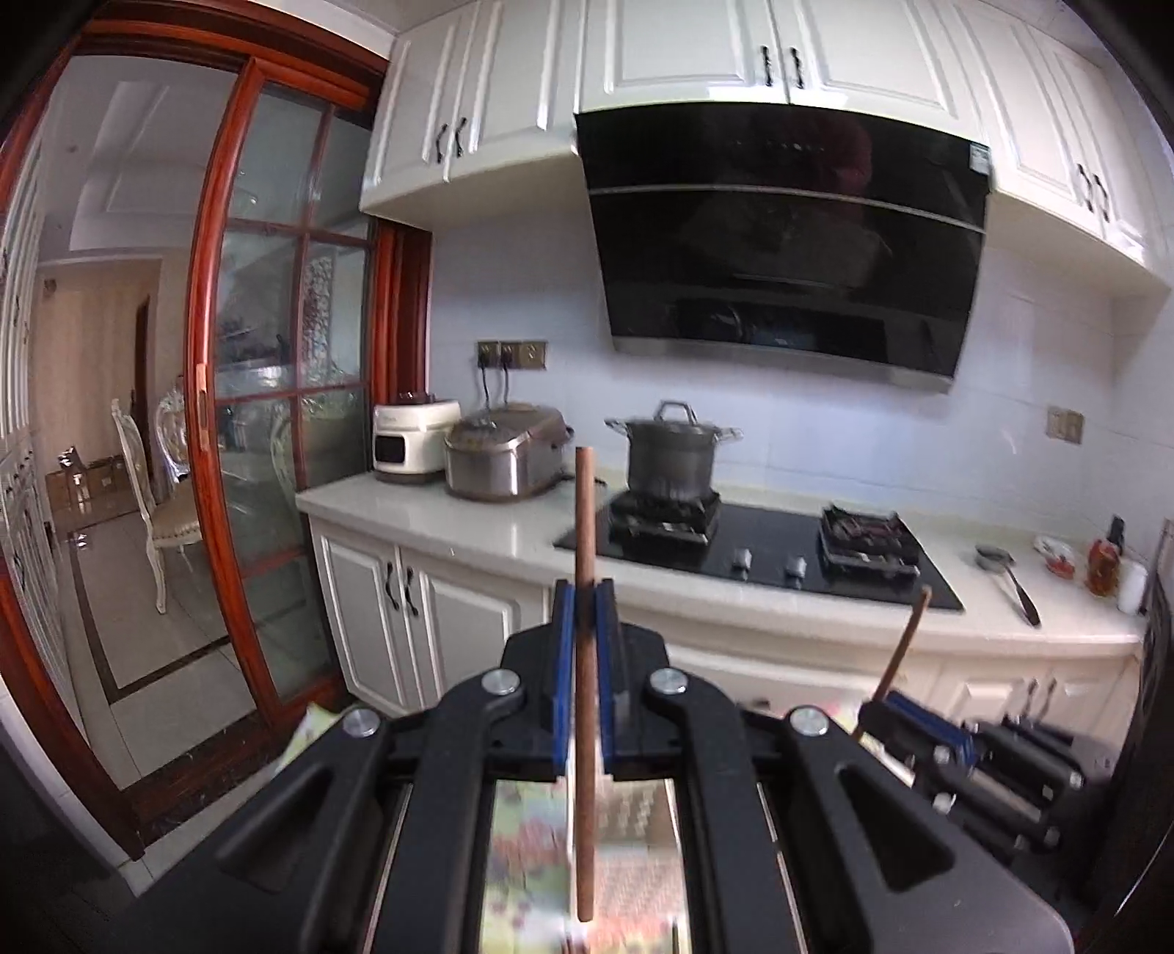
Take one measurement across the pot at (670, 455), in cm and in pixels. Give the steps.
True span ≈ 25.5 cm
Edge pixels: (628, 467), (739, 430)
Span in the image = √((739 − 628)² + (467 − 430)²) = 117 px
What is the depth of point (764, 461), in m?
1.164
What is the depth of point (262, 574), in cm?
112.6
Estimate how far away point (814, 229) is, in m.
0.751
